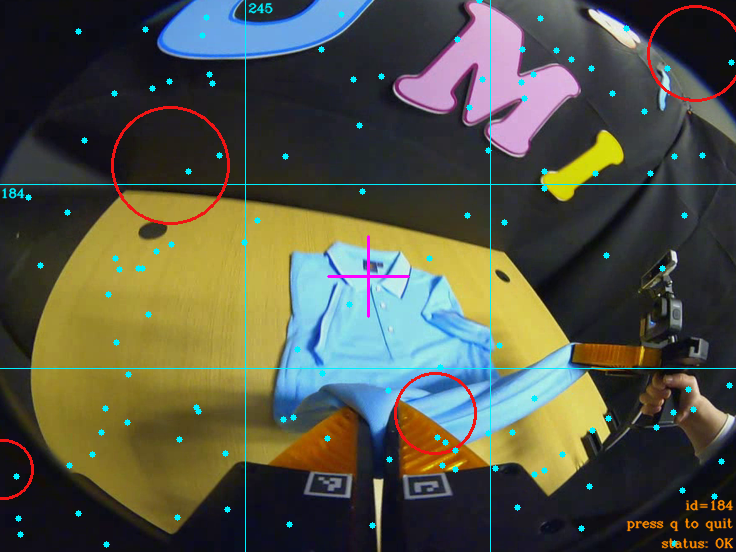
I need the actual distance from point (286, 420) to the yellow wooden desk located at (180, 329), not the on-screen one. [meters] around 0.183 m
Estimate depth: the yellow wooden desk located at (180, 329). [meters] around 0.279 m
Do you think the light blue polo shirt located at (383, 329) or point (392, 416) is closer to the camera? point (392, 416)
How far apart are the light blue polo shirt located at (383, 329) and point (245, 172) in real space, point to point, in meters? around 0.390 m
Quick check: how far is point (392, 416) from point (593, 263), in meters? around 1.013 m
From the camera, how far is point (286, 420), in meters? around 0.241 m
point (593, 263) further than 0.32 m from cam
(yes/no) yes
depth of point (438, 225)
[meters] around 0.667 m
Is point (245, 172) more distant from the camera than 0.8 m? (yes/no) no
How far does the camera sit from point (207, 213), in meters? around 0.458 m
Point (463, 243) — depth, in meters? around 0.764 m
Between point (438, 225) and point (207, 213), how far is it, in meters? around 0.538 m
